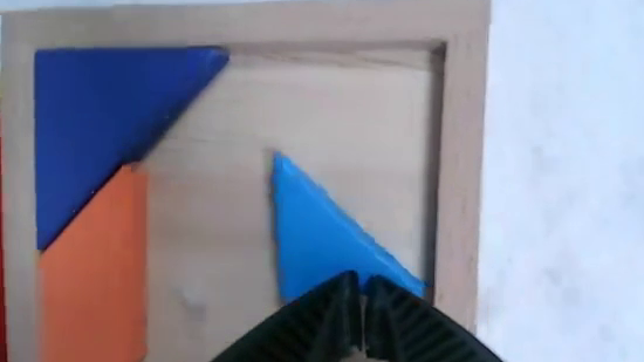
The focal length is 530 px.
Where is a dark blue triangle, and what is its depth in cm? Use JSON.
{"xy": [107, 111], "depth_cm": 13.4}
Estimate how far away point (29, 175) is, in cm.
13.7
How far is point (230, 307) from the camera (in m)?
0.139
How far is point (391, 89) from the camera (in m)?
0.131
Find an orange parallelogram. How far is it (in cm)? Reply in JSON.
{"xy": [88, 306], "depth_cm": 13.7}
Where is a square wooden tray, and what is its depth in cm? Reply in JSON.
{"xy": [463, 165], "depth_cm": 12.7}
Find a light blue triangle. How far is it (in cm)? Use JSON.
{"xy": [317, 230], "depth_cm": 13.2}
